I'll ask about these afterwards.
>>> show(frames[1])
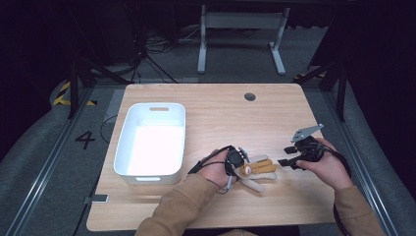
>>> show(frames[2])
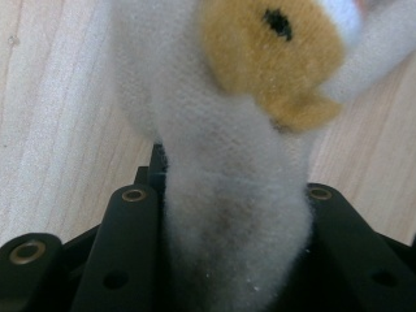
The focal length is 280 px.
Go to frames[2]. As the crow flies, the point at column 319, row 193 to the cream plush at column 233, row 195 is 1.2 inches.
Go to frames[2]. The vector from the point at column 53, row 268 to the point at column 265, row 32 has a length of 3.2 inches.
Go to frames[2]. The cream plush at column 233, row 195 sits 2.7 inches from the camera.
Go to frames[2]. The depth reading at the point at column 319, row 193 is 3.3 inches.
